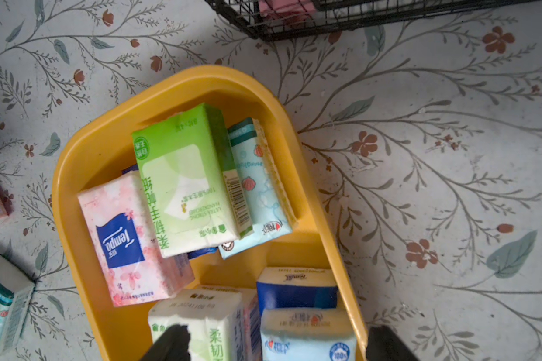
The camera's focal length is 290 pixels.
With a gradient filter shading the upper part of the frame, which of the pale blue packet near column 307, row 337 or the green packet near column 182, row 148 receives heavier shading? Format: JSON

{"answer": "the green packet"}

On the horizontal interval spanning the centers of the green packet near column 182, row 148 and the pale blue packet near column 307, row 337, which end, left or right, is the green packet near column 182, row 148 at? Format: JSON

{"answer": "left"}

